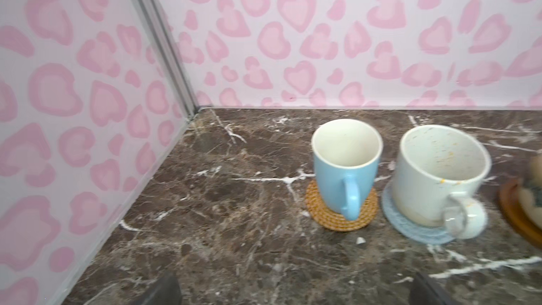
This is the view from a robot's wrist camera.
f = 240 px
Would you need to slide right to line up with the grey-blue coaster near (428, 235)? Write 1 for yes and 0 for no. 1
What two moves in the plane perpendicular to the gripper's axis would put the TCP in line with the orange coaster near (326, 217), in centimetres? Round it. To line the gripper up with the orange coaster near (326, 217) in its own frame, it should move 5 cm to the right and 15 cm down.
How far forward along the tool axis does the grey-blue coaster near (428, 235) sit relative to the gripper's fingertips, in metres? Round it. The grey-blue coaster near (428, 235) is 0.16 m ahead.
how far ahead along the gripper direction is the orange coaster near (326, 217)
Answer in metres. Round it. Around 0.20 m to go.
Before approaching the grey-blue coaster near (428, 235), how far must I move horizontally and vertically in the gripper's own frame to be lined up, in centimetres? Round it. Shift 18 cm to the right and 14 cm down.
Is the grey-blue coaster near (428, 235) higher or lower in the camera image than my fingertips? In the camera image, the grey-blue coaster near (428, 235) appears higher than the fingertips.
